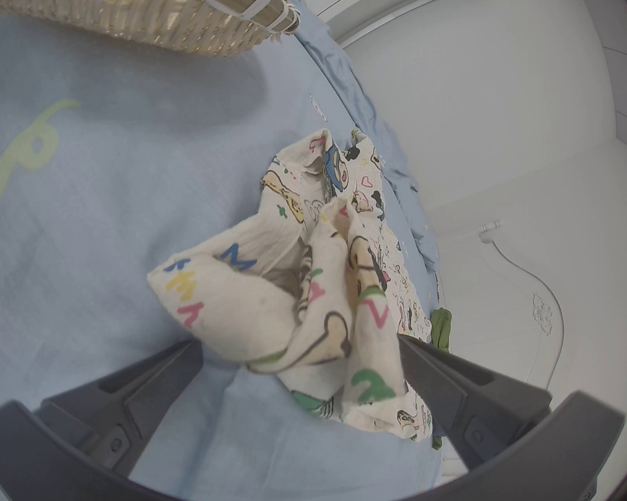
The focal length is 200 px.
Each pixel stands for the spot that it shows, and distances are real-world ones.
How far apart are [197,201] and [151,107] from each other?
0.060m

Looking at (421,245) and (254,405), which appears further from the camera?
(421,245)

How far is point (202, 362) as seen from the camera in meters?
0.075

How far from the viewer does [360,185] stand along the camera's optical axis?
0.275m

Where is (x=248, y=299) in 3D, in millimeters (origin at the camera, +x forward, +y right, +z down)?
(68, -22, 17)

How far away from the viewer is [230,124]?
0.119 metres

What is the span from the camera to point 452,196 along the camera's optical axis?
1.636 m

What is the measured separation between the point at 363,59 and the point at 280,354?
1744 millimetres

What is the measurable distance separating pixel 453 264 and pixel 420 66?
4.492 feet

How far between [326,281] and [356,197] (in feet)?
0.530

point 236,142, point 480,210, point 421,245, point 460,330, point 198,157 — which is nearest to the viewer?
point 198,157

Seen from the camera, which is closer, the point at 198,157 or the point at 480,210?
the point at 198,157

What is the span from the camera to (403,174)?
68.6 centimetres

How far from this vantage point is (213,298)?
0.207 ft

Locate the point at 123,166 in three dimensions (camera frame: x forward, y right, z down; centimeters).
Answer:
(6.0, -7.9, -3.4)

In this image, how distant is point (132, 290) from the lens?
0.057m

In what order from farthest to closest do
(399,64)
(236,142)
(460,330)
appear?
(399,64), (460,330), (236,142)

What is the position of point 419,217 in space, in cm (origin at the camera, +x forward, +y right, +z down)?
(76.3, 42.2, -12.6)

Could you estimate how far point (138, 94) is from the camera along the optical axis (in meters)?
0.066

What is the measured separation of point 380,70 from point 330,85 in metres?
1.126

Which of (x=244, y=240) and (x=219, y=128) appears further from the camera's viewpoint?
(x=219, y=128)

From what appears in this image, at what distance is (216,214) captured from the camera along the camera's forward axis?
0.316ft
